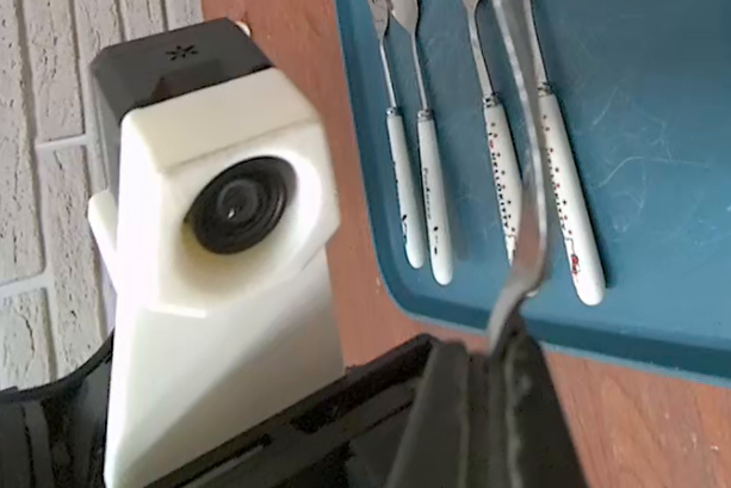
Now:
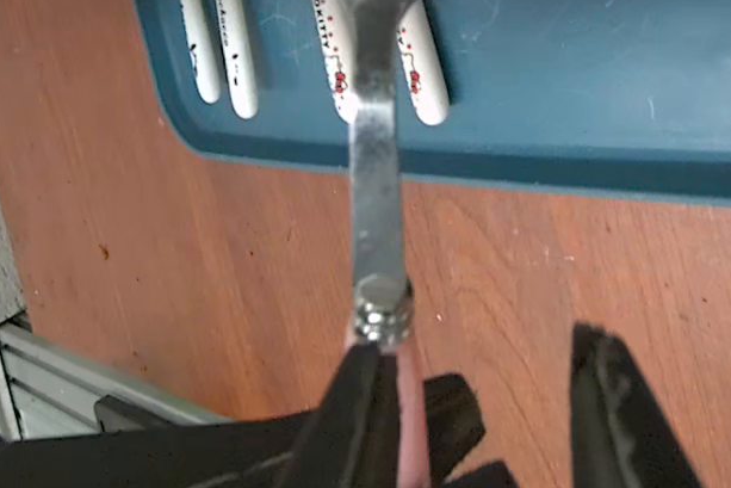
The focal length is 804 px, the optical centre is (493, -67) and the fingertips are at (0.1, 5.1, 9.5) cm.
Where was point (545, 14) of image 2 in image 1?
[680, 213]
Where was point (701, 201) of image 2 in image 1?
out of view
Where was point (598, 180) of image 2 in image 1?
out of view
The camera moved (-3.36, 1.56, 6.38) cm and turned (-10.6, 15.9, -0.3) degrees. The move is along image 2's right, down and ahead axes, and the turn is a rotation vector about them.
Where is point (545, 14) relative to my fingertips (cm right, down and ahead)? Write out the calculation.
In image 1: (680, 213)
Lens distortion: small
With the camera's turn undone = (680, 213) rotated by (10.6, -15.9, 0.3) degrees = (449, 50)
Disparity in x = 449 - 545 = -96 px
Pixels from centre = 449 - 493 = -44 px
Depth = (focal length * move right - pixels from centre * move ahead) / disparity = (804 * (-3.36) - (-44) * 6.38) / (-96) = (-2701.44 - (-280.72)) / (-96) = -2420.72 / (-96) = 25.2 cm
Right of the camera = (x - centre x) * depth / focal length = (545 - 493) * 25.2 / 804 = 1.6 cm
Down from the camera = (y - centre y) * depth / focal length = (14 - (-67)) * 25.2 / 804 = 2.5 cm
From the fingertips = (right, down, depth) - fingertips = (1.6, 2.5, 25.2) - (0.1, 5.1, 9.5) = (1.5, -2.6, 15.7) cm
Is that point where the fingertips would close? no
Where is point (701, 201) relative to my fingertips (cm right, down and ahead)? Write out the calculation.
In image 1: out of view, so can't triangulate
Depth by eye ~ 22.3 cm
Right of the camera ~ 5.8 cm
Down from the camera ~ 6.9 cm
From the fingertips = (right, down, depth) - fingertips = (5.8, 6.9, 22.3) - (0.1, 5.1, 9.5) = (5.7, 1.8, 12.8) cm
Is that point where the fingertips would close? no
